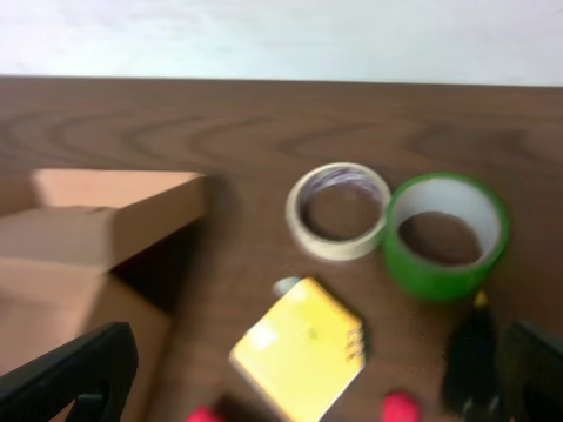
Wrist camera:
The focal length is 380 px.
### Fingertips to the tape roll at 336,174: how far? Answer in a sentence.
The Euclidean distance from the gripper fingertips to the tape roll at 336,174 is 28 cm.

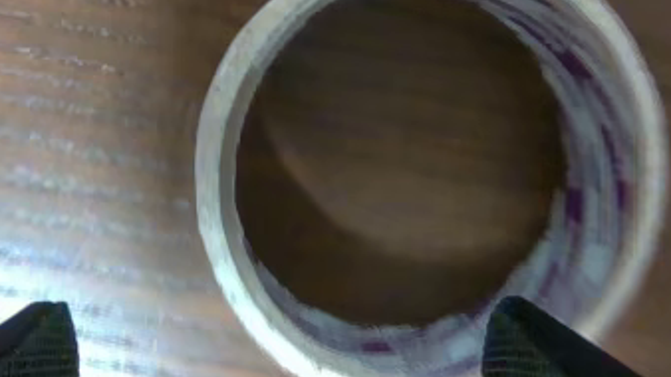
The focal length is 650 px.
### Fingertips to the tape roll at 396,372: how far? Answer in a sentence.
The Euclidean distance from the gripper fingertips to the tape roll at 396,372 is 4 cm.

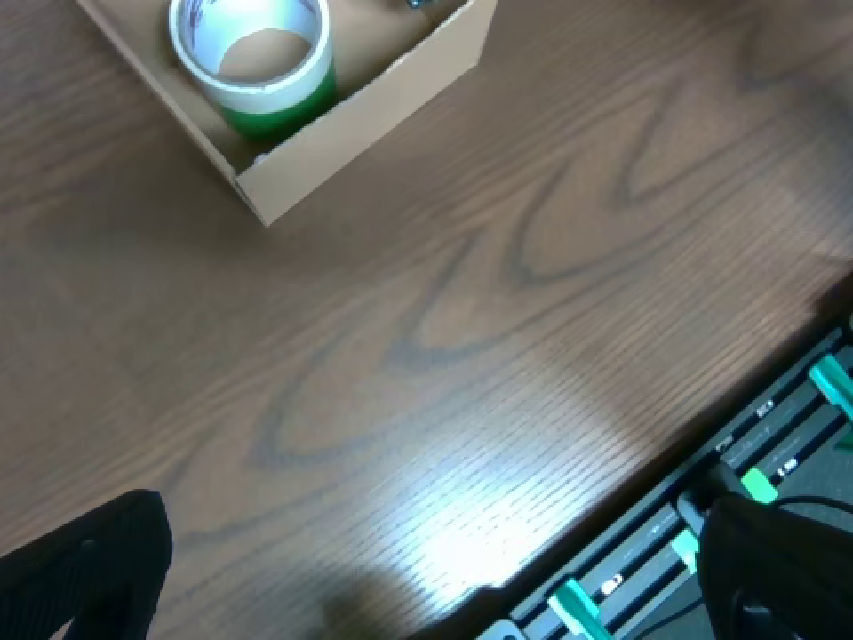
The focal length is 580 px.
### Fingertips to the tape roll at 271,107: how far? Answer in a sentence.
The Euclidean distance from the gripper fingertips to the tape roll at 271,107 is 30 cm.

